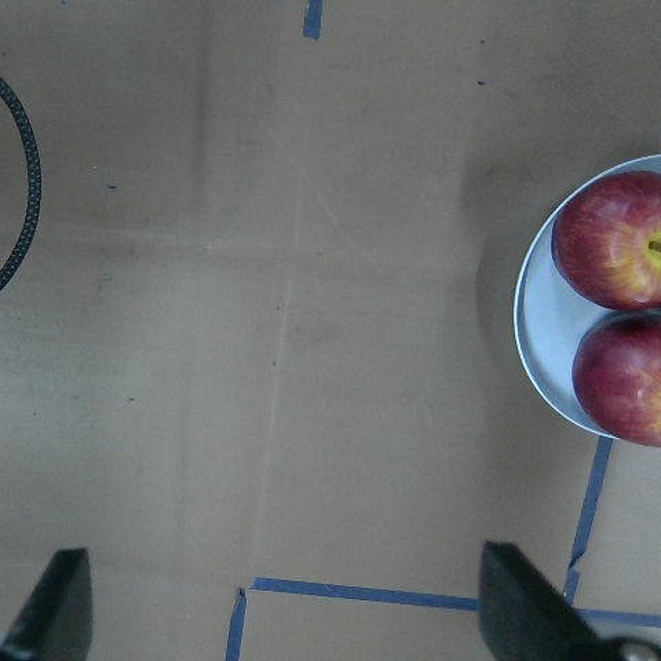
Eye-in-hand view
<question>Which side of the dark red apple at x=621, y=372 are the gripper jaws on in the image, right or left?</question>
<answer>left</answer>
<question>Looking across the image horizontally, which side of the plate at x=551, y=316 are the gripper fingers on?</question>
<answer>left</answer>
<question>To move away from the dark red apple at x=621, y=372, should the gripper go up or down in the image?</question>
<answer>down</answer>
